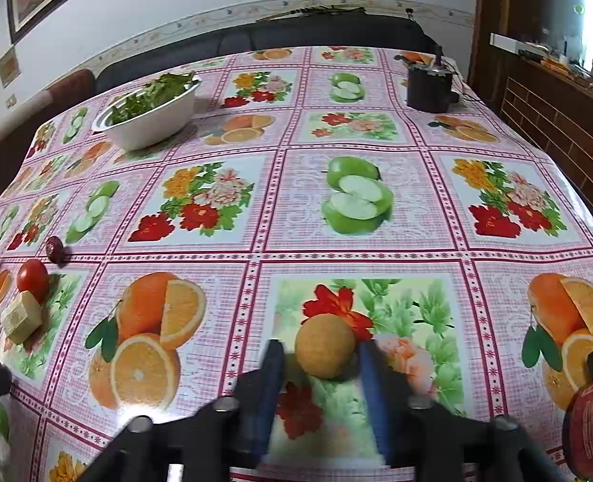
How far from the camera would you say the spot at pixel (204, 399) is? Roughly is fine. 11cm, roughly.
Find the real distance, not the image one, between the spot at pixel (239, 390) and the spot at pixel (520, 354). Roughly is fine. 13cm or so.
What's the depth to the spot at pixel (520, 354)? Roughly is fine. Depth: 10cm.
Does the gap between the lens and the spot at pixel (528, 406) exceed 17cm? No.
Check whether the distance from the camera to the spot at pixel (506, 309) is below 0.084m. No.
